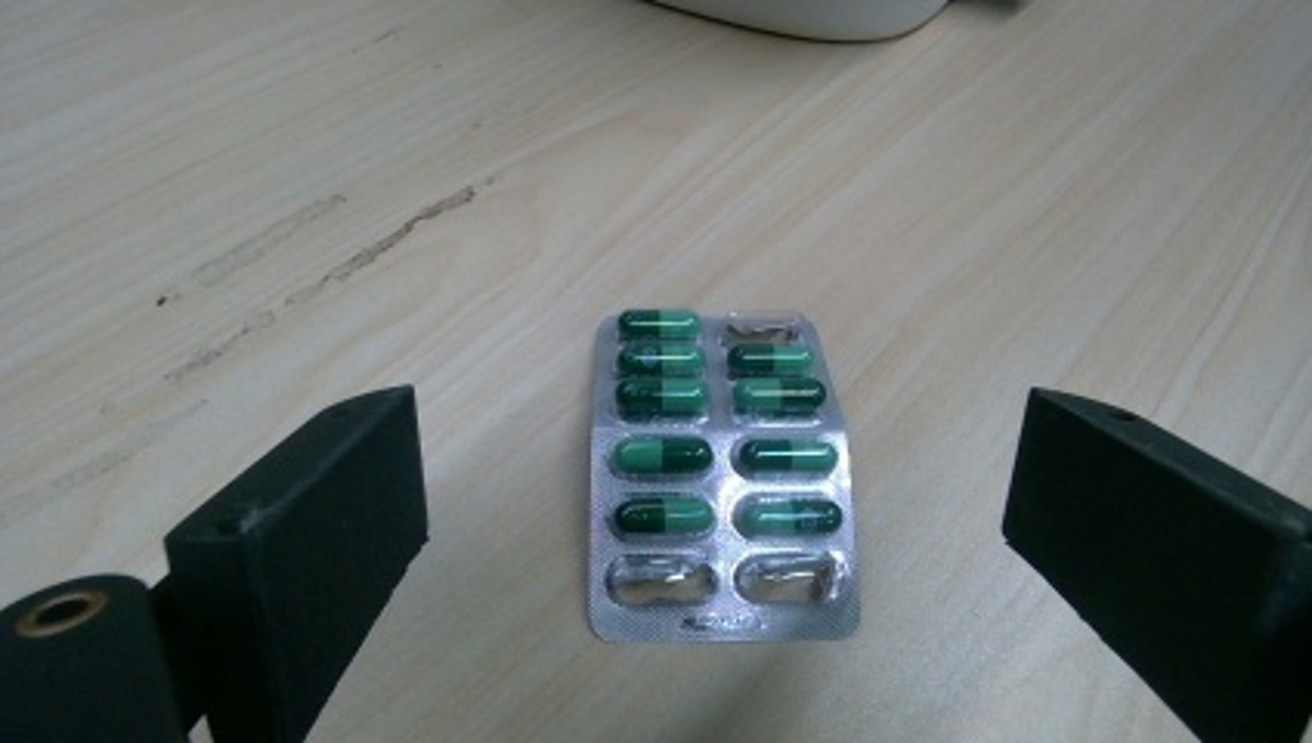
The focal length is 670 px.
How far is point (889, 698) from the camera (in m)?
0.139
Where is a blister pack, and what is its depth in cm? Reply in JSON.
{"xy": [722, 561], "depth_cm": 14.7}
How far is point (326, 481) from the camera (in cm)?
7.0
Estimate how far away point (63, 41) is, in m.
0.228
